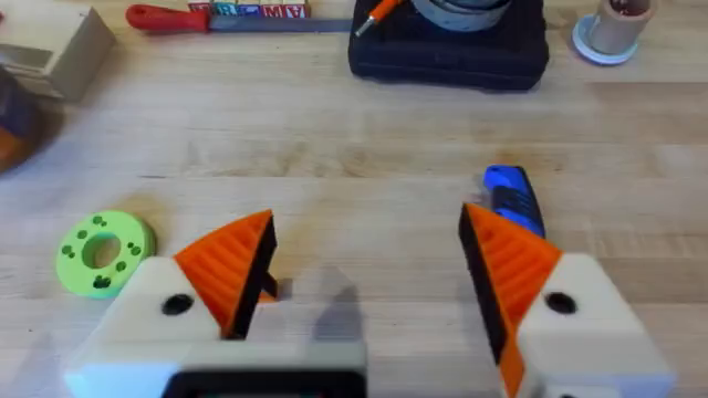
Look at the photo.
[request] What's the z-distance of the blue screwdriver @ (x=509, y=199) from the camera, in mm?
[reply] 407 mm
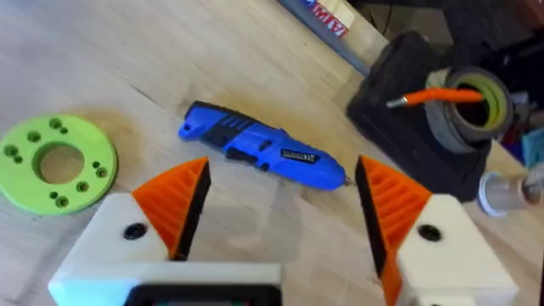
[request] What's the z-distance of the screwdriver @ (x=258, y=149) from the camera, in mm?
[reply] 336 mm
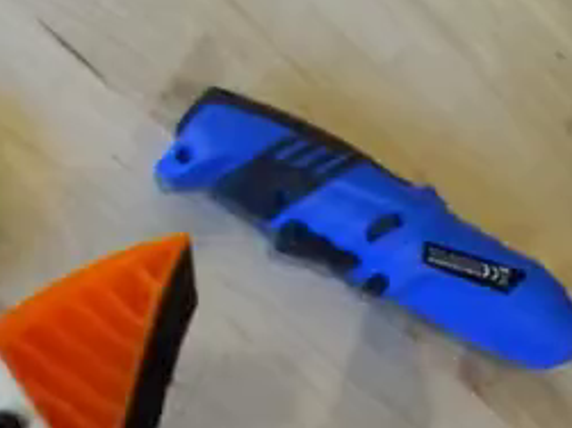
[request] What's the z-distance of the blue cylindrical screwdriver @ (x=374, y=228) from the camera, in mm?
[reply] 332 mm
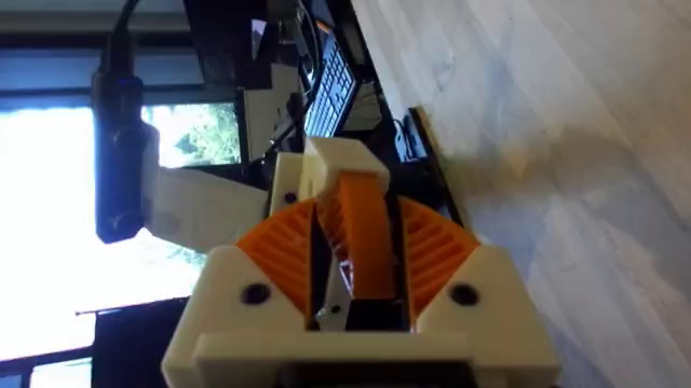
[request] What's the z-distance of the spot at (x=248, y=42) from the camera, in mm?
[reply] 1969 mm
